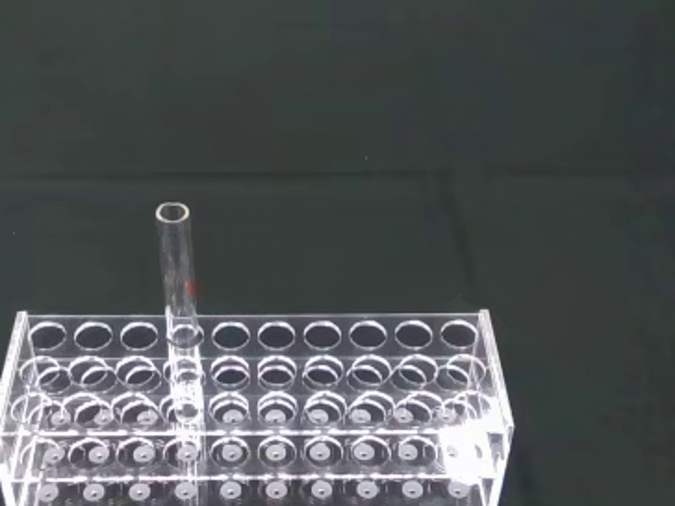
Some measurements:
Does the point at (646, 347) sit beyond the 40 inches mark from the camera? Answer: no
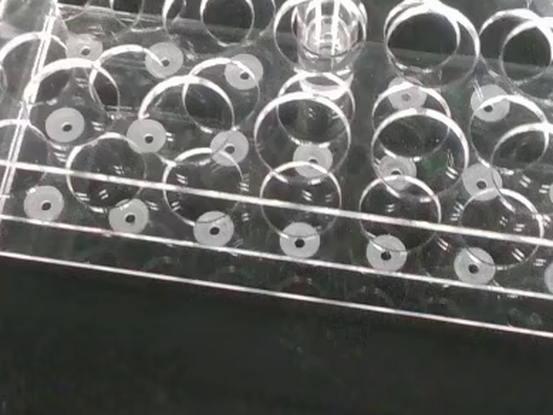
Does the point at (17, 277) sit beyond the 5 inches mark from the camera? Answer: yes
